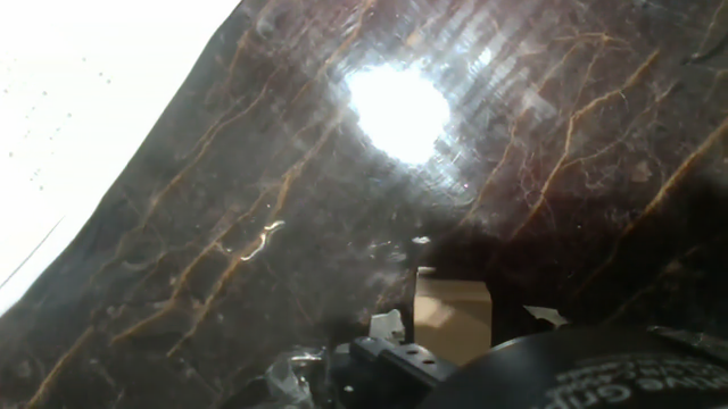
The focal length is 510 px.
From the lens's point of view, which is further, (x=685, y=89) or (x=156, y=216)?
(x=156, y=216)

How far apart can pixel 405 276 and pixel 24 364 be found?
0.189 m

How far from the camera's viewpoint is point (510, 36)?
219 millimetres

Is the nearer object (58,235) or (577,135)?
(577,135)

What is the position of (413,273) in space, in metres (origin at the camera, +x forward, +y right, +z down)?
(0.229, 0.019, 0.029)

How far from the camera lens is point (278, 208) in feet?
0.765

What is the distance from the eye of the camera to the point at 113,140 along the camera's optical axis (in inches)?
9.35

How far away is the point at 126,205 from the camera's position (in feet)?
0.785

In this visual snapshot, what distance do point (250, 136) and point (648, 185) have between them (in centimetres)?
17.3

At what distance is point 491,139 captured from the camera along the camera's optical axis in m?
0.222

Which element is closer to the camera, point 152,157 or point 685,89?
point 685,89

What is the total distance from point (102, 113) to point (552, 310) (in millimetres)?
220

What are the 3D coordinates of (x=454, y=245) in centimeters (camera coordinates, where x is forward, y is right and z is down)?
(22.7, 3.7, 1.7)

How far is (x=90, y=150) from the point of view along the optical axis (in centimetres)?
23.9

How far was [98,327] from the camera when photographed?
244 mm

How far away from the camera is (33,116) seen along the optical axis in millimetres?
240

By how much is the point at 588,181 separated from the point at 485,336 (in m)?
0.085

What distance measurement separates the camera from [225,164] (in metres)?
0.234

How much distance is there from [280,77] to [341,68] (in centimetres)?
2.8

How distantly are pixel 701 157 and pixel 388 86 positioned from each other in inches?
5.27

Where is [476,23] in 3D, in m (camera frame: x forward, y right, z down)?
(0.220, 0.044, -0.079)
